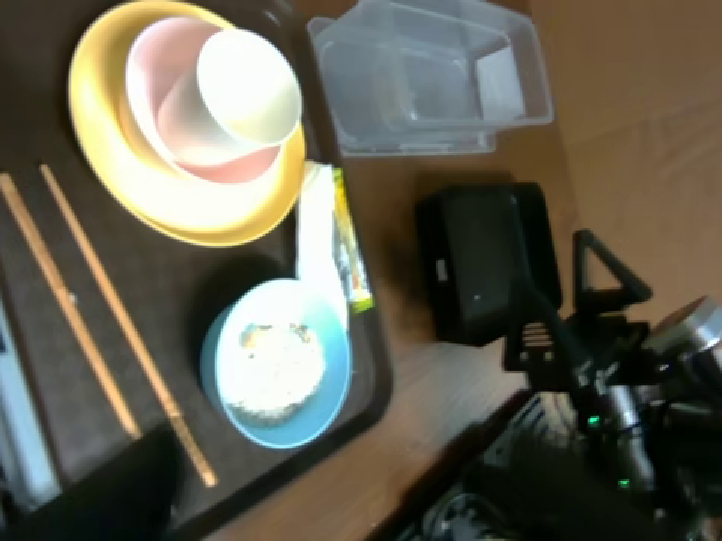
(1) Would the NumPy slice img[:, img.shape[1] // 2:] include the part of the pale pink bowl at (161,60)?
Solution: No.
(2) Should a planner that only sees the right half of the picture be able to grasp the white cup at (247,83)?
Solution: No.
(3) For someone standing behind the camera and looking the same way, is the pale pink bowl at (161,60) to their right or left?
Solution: Left.
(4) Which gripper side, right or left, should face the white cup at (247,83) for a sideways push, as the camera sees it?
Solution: Left.
